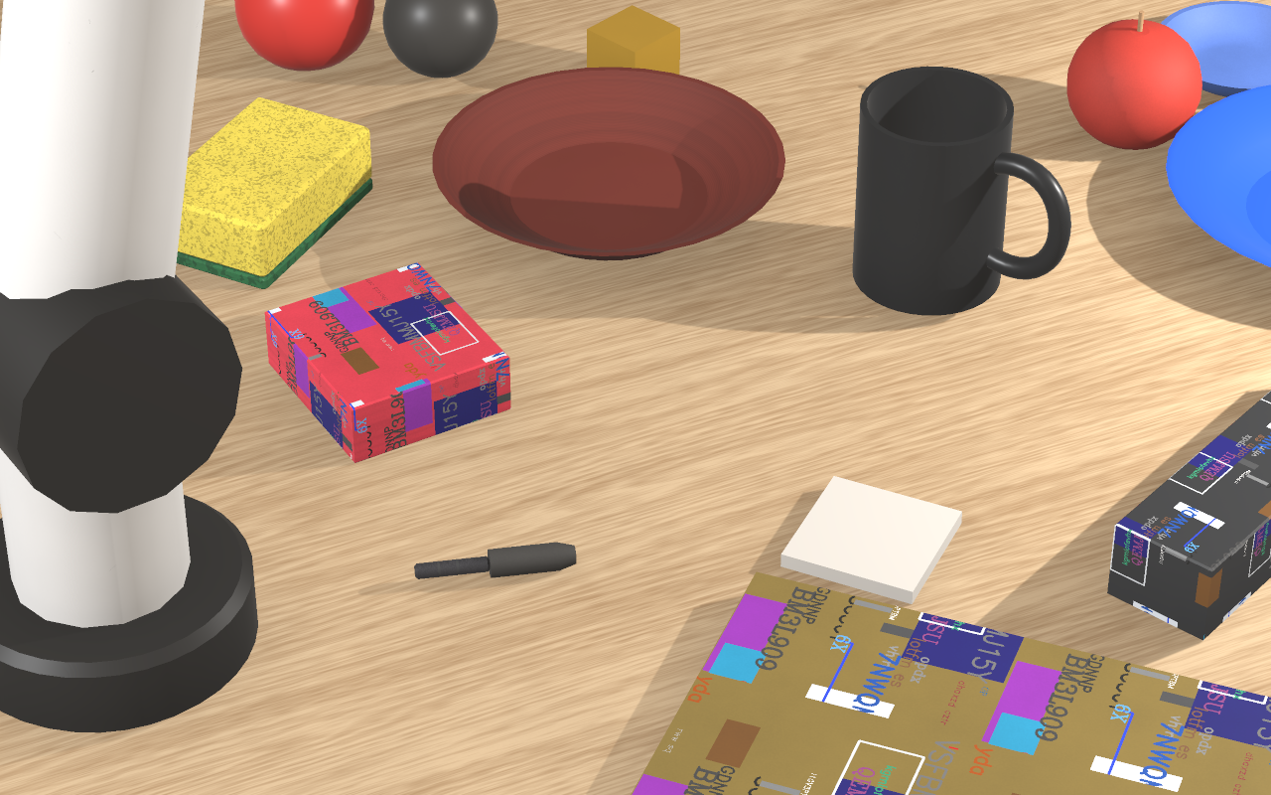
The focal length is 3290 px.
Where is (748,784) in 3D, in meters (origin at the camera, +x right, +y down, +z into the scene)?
(0.041, 0.142, 1.203)

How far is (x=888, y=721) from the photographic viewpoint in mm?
1231

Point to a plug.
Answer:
[504, 561]

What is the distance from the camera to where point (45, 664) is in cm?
122.4

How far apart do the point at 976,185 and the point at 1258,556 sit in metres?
0.226

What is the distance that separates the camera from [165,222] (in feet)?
3.806

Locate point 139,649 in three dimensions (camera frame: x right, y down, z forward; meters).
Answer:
(-0.185, 0.094, 1.229)

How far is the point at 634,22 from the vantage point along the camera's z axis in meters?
1.609

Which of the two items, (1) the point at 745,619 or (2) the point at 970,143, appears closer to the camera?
(1) the point at 745,619

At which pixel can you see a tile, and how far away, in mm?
[872,540], 1326 mm

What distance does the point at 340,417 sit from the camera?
1.375m

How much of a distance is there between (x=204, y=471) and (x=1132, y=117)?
475 millimetres

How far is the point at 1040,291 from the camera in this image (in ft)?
4.854

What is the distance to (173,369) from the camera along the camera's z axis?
1172 millimetres

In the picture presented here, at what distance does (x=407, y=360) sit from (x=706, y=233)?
17.2cm

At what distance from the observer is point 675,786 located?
1.203 meters

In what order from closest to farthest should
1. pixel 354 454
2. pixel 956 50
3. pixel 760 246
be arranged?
1. pixel 354 454
2. pixel 760 246
3. pixel 956 50

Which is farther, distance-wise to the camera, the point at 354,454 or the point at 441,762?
the point at 354,454

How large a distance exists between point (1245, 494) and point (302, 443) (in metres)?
0.393
